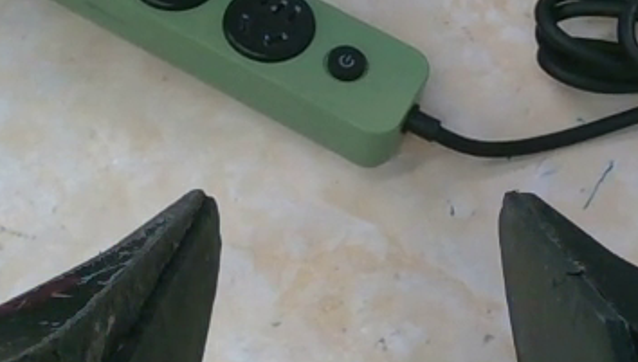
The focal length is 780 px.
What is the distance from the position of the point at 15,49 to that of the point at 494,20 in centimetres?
22.9

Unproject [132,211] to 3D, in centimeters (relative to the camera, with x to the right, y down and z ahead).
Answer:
(-7.9, 1.2, 34.6)

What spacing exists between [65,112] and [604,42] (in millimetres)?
242

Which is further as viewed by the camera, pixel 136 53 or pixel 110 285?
pixel 136 53

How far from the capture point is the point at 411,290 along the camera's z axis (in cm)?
31.6

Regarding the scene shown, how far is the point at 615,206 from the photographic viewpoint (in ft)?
1.030

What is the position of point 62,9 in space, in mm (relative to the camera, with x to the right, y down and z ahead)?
(-125, -84, 386)

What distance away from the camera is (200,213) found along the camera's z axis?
13.7 centimetres

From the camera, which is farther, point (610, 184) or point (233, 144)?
point (233, 144)

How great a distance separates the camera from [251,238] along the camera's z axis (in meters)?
0.334

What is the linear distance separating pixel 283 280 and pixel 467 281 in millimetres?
75

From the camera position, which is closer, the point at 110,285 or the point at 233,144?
the point at 110,285

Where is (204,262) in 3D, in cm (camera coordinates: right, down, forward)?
(-2.0, 1.4, 14.1)

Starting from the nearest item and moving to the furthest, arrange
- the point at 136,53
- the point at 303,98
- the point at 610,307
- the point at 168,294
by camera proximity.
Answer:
the point at 610,307 < the point at 168,294 < the point at 303,98 < the point at 136,53

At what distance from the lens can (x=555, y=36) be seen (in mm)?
310

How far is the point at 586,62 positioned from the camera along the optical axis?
30.9 cm

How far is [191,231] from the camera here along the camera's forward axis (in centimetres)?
13.0

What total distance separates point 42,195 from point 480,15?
212 mm

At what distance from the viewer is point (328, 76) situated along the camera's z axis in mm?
304

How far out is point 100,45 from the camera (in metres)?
0.376

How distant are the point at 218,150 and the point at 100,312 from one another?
10.20 inches

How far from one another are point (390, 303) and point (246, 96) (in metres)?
0.102

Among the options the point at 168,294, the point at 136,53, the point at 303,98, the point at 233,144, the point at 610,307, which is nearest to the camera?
the point at 610,307
